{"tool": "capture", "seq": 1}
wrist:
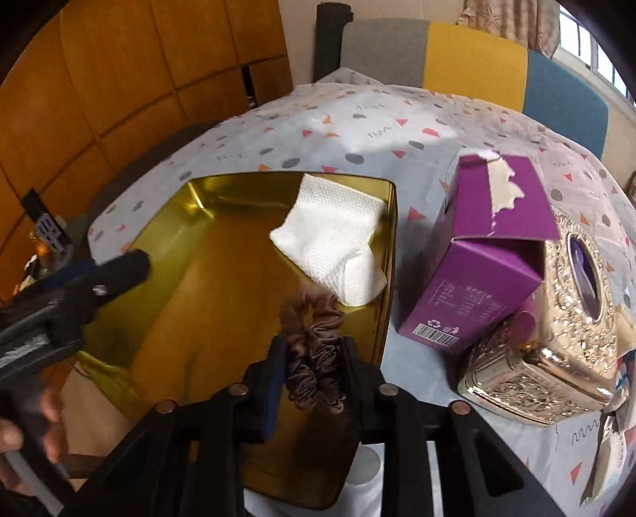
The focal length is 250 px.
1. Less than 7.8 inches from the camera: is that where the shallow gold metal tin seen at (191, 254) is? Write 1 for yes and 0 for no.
0
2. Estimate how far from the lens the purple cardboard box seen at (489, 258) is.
3.6 inches
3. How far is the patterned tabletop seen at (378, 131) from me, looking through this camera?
15.6 inches
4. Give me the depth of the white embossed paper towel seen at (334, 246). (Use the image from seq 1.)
9.0 inches
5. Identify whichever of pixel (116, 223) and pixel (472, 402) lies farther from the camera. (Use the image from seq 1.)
Pixel (116, 223)
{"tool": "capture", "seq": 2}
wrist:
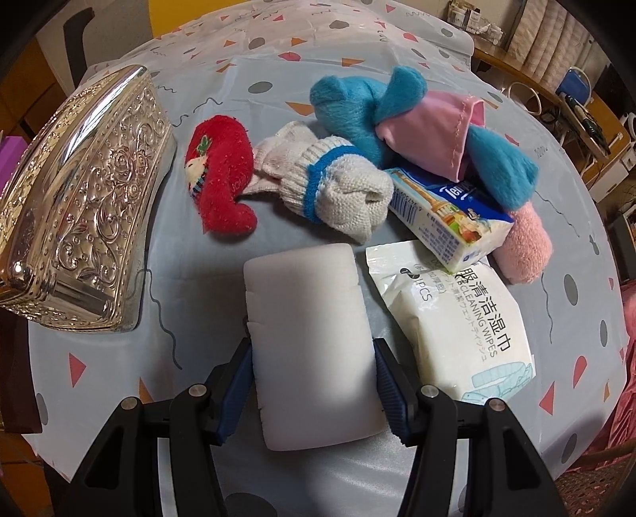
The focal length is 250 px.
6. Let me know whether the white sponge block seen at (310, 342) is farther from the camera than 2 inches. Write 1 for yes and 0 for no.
1
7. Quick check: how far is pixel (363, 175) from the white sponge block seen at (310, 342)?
3.0 inches
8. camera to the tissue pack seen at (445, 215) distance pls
4.2 inches
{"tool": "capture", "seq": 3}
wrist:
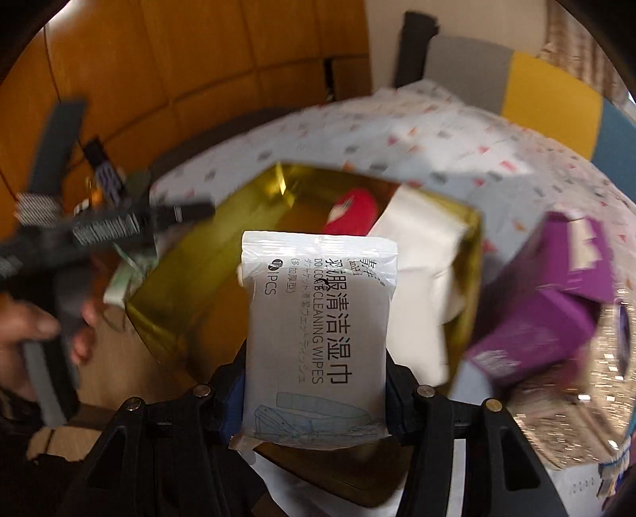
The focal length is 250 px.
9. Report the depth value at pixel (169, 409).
2.6 inches
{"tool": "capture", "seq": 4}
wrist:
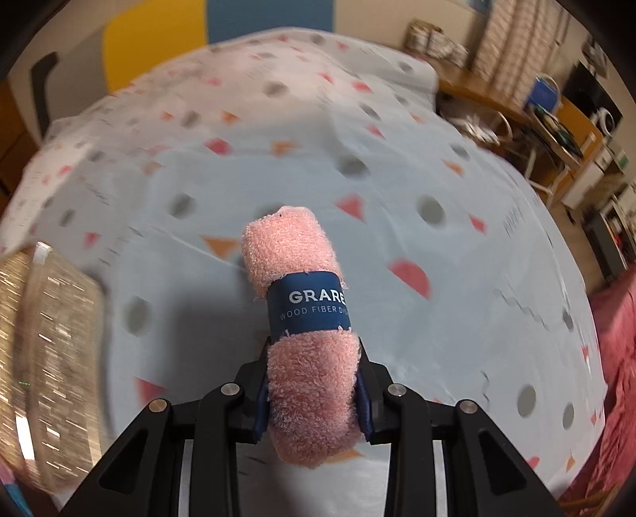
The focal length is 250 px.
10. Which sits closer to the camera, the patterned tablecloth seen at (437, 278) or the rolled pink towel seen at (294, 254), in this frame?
The rolled pink towel
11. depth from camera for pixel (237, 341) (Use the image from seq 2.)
4.8 inches
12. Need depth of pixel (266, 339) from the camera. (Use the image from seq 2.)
4.2 inches
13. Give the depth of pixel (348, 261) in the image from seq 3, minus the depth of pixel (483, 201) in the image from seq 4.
-4.9 inches
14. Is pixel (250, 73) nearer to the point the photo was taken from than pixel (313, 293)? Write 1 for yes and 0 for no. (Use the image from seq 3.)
0
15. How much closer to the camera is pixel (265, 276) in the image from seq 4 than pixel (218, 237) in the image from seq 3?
7.0 inches
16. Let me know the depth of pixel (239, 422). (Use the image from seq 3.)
2.9 inches
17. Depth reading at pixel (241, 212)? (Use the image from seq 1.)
11.9 inches
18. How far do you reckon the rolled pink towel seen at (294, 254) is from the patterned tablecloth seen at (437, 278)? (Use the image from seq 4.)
5.7 inches
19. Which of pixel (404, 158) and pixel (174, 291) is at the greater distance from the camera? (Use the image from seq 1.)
Pixel (404, 158)
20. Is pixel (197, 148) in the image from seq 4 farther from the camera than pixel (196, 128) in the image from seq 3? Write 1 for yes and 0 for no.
0
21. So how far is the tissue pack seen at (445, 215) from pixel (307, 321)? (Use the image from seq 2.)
3.4 inches
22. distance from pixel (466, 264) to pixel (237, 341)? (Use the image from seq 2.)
5.1 inches
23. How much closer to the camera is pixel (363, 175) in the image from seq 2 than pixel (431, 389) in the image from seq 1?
2.5 inches
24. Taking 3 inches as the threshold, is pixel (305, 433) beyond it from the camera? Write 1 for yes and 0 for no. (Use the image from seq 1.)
1
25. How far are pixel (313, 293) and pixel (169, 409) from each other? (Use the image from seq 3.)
3.0 inches
